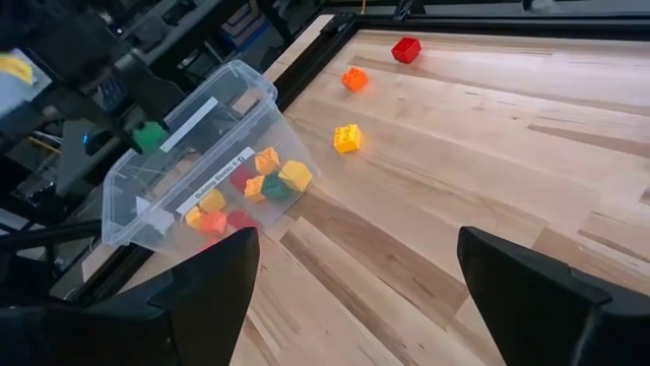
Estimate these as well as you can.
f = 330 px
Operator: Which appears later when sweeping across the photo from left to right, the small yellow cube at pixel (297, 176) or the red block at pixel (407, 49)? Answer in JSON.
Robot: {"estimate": "the red block"}
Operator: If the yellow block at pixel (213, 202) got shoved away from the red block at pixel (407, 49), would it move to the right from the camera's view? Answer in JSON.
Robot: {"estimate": "no"}
